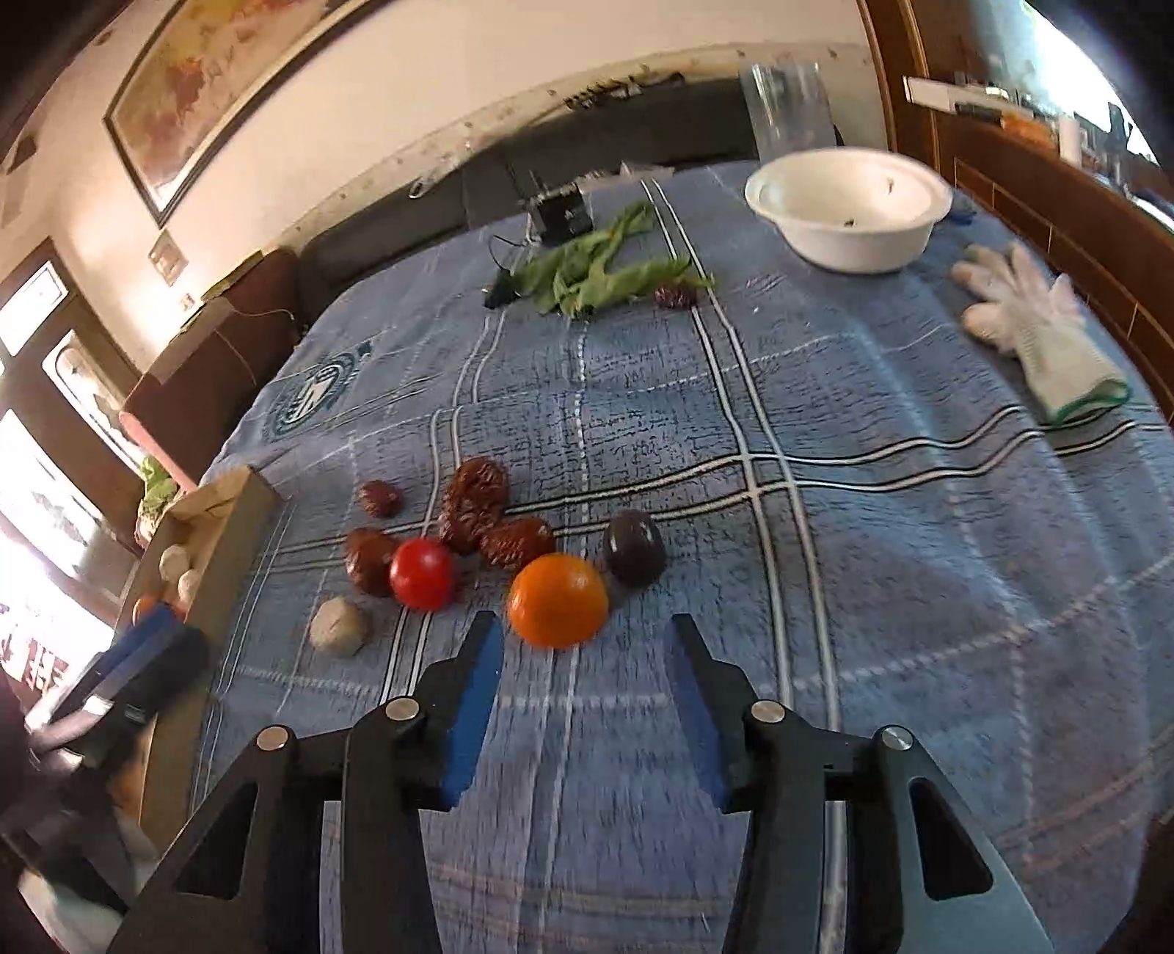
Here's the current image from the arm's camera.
What's the z-distance of the small black box from the camera in metres? 0.376 metres.
Measure the width of the dark plum from the image. (in metres) I'd say 0.021 metres.
Is the orange fruit at [558, 599] or the white bowl the nearer one? The orange fruit is closest.
Which one is less deep in the scene, the dark plum or the pale round fruit at [337, 624]? Going with the dark plum.
